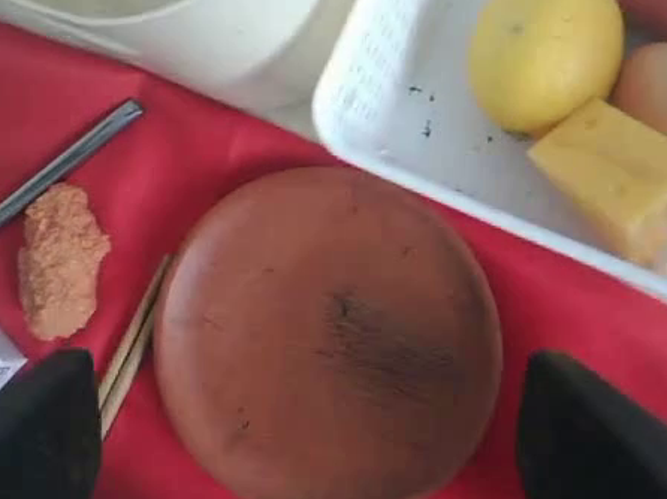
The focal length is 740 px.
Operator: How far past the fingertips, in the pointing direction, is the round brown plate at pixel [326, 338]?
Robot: ~17.6 centimetres
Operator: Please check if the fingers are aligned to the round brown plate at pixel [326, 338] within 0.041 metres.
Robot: No
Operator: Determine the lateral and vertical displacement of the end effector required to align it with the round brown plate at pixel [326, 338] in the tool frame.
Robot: 0.9 centimetres right; 9.5 centimetres down
